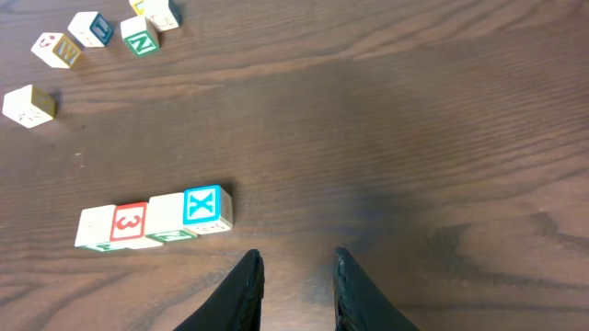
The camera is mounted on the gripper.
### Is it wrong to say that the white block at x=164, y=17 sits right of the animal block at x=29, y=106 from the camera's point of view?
No.

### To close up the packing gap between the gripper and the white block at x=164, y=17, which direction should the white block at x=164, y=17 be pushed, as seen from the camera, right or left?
Right.

